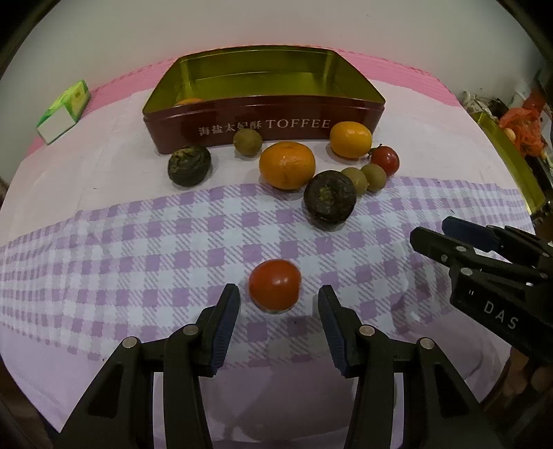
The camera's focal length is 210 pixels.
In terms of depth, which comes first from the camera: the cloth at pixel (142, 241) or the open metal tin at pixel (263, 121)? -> the cloth
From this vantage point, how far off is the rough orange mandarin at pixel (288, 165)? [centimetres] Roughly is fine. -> approx. 14 centimetres
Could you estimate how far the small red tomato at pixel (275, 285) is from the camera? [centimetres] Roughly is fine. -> approx. 11 centimetres
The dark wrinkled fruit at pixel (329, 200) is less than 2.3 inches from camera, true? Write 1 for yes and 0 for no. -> 0
